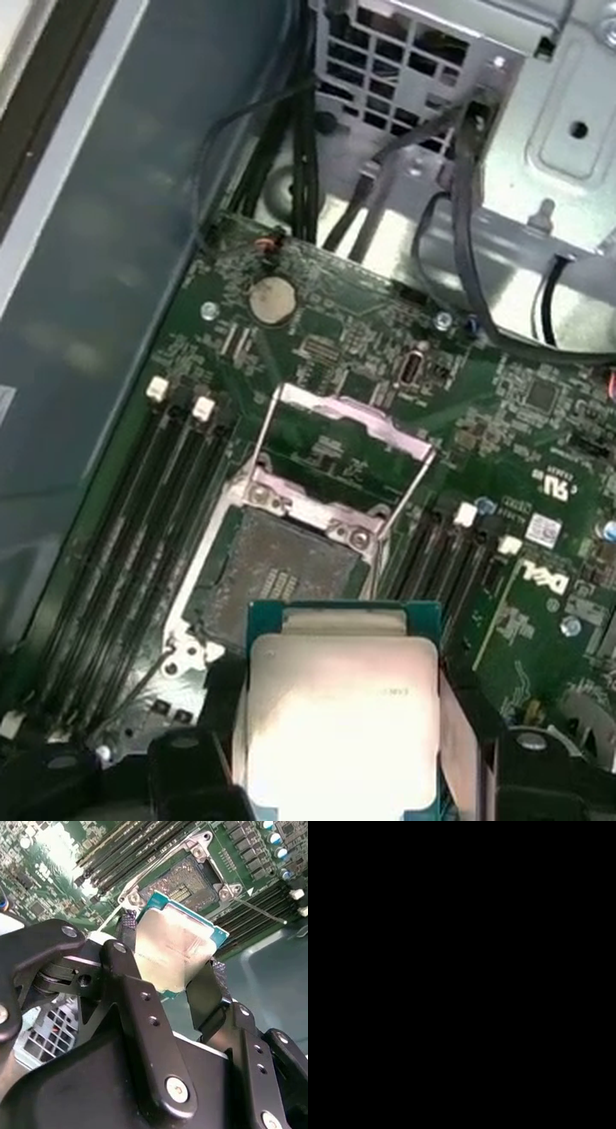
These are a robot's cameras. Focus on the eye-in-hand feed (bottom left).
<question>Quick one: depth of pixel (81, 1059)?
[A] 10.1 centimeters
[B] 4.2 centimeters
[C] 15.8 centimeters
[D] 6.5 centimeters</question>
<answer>D</answer>
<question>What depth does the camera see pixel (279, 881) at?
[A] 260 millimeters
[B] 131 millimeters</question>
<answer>A</answer>
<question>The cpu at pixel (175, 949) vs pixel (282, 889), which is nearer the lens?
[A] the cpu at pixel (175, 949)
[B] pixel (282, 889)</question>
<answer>A</answer>
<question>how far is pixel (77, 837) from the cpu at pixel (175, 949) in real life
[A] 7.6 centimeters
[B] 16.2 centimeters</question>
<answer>B</answer>
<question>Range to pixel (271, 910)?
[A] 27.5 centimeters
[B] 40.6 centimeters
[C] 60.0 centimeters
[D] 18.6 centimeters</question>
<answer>A</answer>
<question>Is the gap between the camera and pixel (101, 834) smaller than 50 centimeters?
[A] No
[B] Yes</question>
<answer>B</answer>
